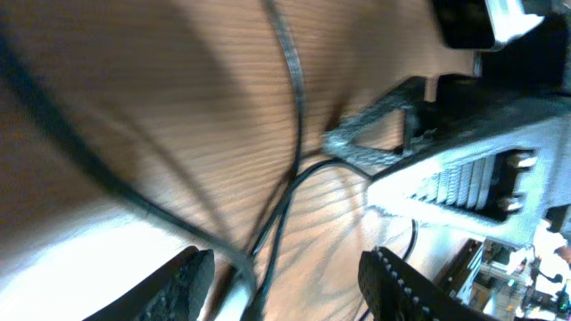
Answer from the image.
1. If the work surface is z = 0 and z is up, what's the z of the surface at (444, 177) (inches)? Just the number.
3.0
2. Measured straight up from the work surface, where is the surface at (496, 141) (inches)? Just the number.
3.6
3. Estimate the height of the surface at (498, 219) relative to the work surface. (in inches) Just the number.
3.8
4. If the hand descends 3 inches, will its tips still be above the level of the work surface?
No
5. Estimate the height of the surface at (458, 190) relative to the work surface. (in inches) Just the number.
3.2
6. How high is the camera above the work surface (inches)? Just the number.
4.6
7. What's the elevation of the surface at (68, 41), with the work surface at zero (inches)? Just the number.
0.0
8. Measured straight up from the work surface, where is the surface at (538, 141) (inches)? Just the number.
4.1
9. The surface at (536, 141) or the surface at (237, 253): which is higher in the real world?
surface at (536, 141)
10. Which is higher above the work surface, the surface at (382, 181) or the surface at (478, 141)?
surface at (478, 141)
